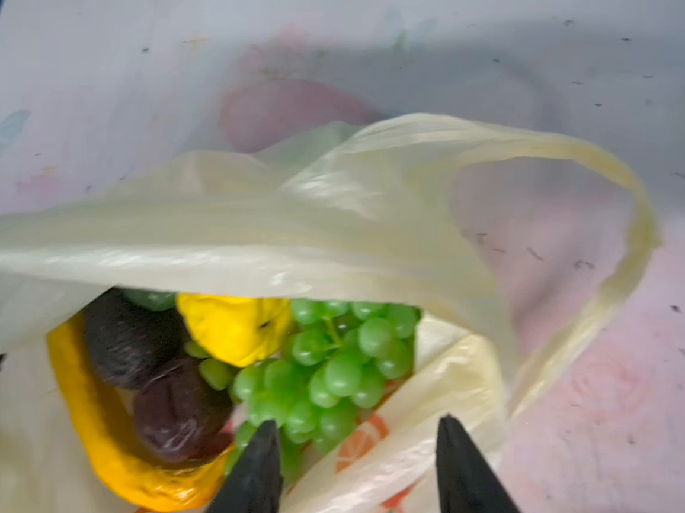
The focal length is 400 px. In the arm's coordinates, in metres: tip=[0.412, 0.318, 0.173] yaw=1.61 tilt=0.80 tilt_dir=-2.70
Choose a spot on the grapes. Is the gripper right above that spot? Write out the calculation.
Grapes: pixel (329, 367)
Spot straight below the gripper: (448, 368)
Gap right in the picture ~ -0.052 m
Gap up in the picture ~ 0.004 m
Picture right, in the arm's axes = (cos(yaw), sin(yaw)) = (cos(1.61), sin(1.61)) = (-0.039, 0.999)
Picture up, in the arm's axes = (-sin(yaw), cos(yaw)) = (-0.999, -0.039)
Move = gap right * picture right + gap up * picture up = -0.052 * (-0.039, 0.999) + 0.004 * (-0.999, -0.039) = (-0.002, -0.052) m
Goal = tip + move = (0.412, 0.318) + (-0.002, -0.052) = (0.410, 0.266) m
Length of the move = sqrt((-0.002)**2 + (-0.052)**2) = 0.052 m
Lined up (within 0.02 m)? 0.052 >= 0.02, so no
